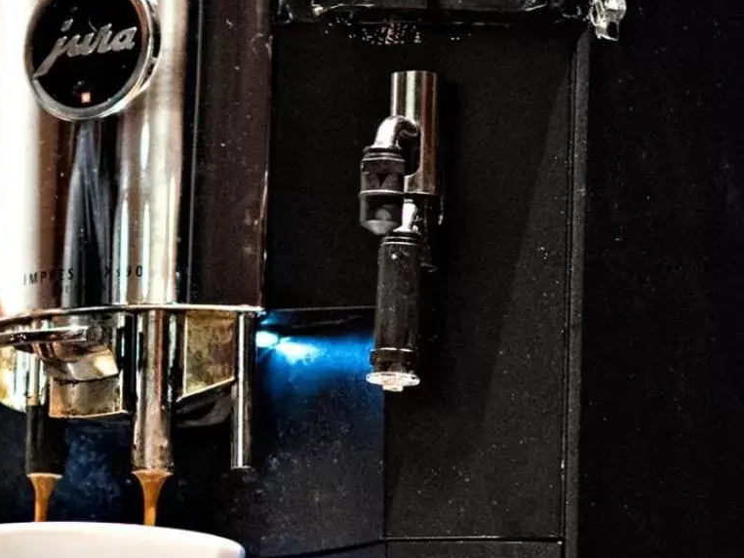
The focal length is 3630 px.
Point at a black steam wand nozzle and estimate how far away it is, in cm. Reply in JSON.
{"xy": [400, 224], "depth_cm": 110.6}
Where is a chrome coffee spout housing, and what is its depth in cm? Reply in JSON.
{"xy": [127, 100], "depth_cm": 113.1}
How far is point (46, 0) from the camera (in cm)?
115.1
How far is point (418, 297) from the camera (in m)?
1.11
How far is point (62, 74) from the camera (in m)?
1.15
